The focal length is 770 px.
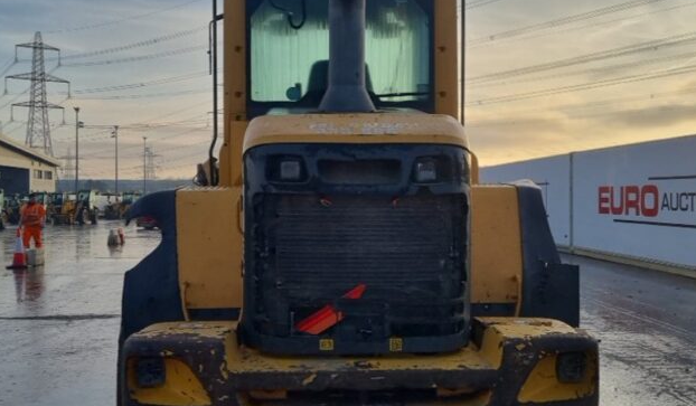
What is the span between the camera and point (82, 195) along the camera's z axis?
1898 inches

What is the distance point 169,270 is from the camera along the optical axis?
4225mm

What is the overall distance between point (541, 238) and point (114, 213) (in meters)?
53.7

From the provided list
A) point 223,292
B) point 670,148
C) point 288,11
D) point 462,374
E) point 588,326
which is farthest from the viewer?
point 670,148

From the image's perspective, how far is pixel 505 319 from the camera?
4034 mm

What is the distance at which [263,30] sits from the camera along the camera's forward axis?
5.28m

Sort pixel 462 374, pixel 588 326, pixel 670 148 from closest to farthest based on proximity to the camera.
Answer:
pixel 462 374, pixel 588 326, pixel 670 148

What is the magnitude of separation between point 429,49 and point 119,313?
25.5 ft

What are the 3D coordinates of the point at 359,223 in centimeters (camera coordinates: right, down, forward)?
(6, 10, 371)

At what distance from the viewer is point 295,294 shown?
12.2ft

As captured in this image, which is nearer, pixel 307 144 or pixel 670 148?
pixel 307 144

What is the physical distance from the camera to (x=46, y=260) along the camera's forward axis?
2136 cm

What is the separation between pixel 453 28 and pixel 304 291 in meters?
2.47

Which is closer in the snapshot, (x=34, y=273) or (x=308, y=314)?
(x=308, y=314)

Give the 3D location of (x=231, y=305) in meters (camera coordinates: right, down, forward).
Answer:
(-0.64, 0.57, 4.23)

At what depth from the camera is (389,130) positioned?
3.70m

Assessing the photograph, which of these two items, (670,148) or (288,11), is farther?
(670,148)

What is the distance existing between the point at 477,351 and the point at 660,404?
3343mm

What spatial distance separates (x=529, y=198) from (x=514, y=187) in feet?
0.38

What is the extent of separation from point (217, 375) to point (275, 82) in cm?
240

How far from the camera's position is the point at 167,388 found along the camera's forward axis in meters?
3.50

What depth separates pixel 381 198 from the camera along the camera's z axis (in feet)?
12.1

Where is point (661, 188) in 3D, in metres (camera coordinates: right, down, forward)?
(6.83, -0.32, 16.77)
